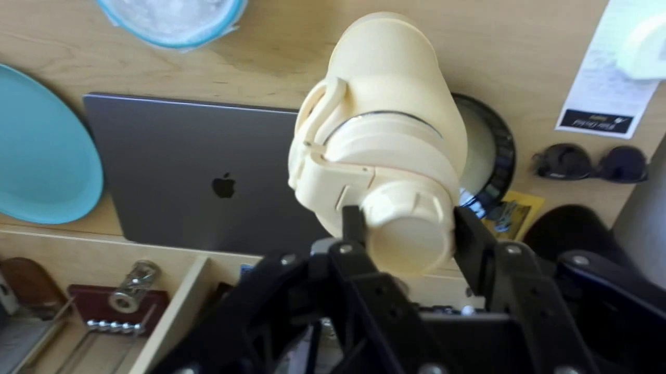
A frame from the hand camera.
point (575, 308) to point (68, 116) straight line (cm): 60.3
point (43, 327) to point (235, 68) straight line (cm): 62.8
point (500, 253) to point (304, 133) straight line (cm): 10.5
